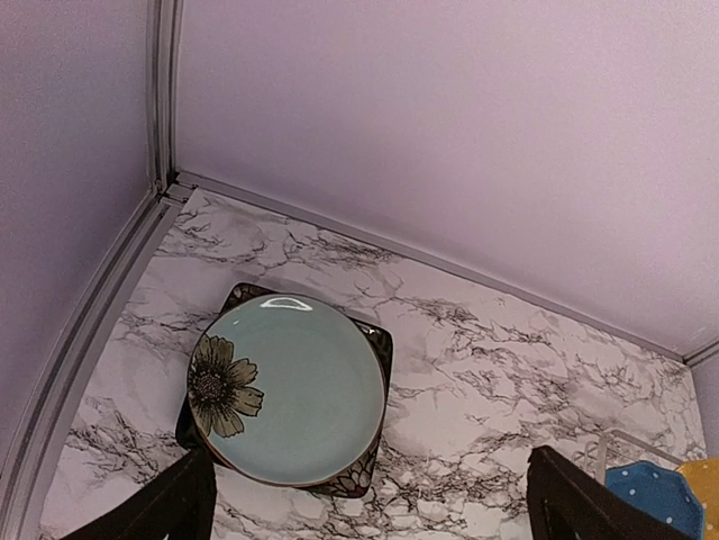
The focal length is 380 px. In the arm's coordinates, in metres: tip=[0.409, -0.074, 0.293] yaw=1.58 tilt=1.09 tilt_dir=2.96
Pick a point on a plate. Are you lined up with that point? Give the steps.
Plate: pixel (285, 383)
Going straight down, the gripper lands at: (267, 502)
Error right in the image: about 0.006 m
Error up in the image: about 0.120 m
Image right, in the arm's axes = (cos(yaw), sin(yaw)) = (cos(1.58), sin(1.58)) = (-0.009, 1.000)
Image up, in the arm's axes = (-sin(yaw), cos(yaw)) = (-1.000, -0.009)
Move = error right * image right + error up * image up = 0.006 * (-0.009, 1.000) + 0.120 * (-1.000, -0.009) = (-0.120, 0.005) m
Goal = tip + move = (0.409, -0.074) + (-0.120, 0.005) = (0.289, -0.069) m
Length of the move = sqrt((-0.120)^2 + 0.005^2) = 0.120 m
Lined up (within 0.02 m)? 0.120 >= 0.02, so no
